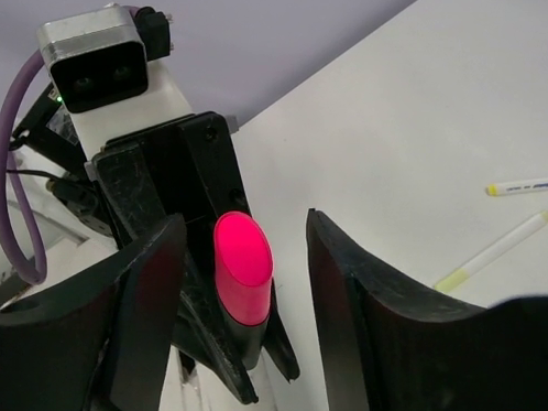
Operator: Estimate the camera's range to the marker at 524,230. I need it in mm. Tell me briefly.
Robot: The z-distance from the camera to the marker at 524,230 is 393 mm.
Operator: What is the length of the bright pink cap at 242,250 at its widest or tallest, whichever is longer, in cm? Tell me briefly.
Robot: Judging from the image, the bright pink cap at 242,250 is about 4.1 cm long.
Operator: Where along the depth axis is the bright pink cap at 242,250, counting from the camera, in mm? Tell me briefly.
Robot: The camera sees the bright pink cap at 242,250 at a depth of 138 mm.
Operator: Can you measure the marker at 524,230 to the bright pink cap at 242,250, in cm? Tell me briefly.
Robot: Between the marker at 524,230 and the bright pink cap at 242,250, the distance is 35.7 cm.
